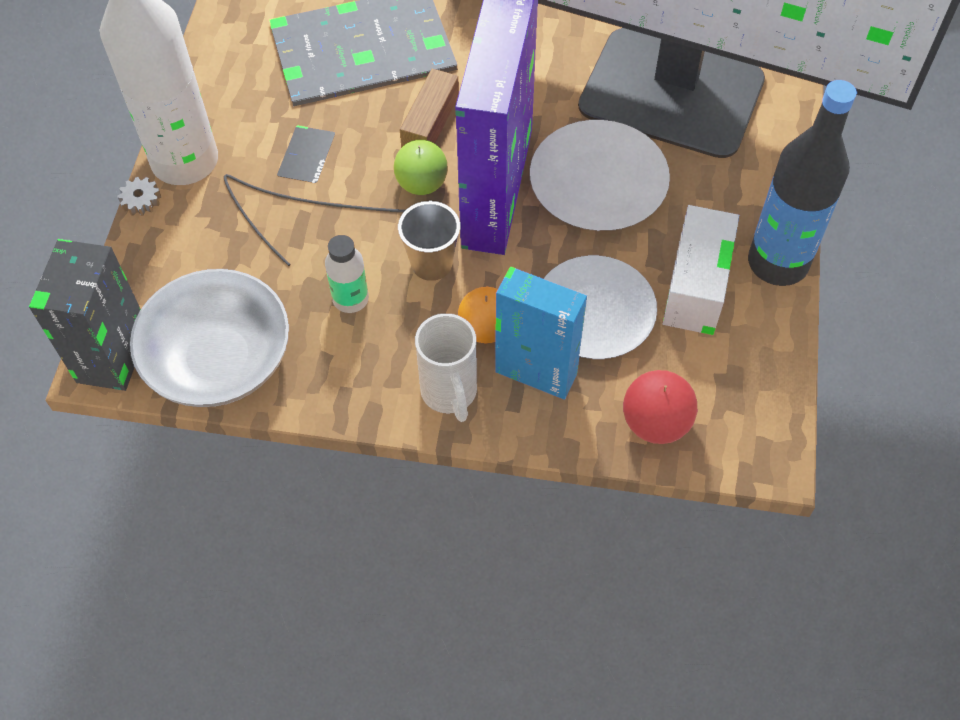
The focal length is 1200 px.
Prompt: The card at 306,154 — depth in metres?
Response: 1.56 m.

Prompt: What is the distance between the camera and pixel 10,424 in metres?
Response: 2.35 m.

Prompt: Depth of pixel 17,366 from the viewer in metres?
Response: 2.41 m.

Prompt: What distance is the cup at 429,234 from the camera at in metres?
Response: 1.47 m.

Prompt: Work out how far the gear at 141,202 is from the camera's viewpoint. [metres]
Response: 1.51 m.

